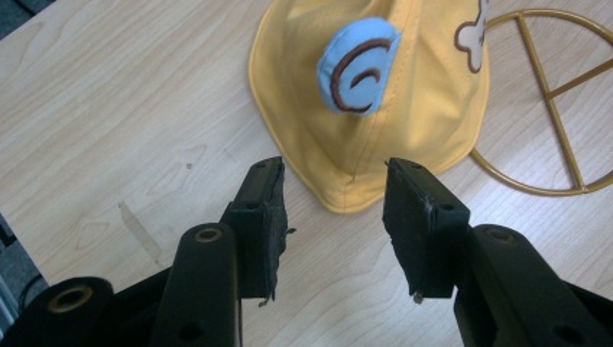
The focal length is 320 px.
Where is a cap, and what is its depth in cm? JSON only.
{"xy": [369, 70], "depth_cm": 13.5}
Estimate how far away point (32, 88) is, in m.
0.270
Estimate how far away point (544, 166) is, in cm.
24.7
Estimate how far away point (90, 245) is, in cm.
24.8
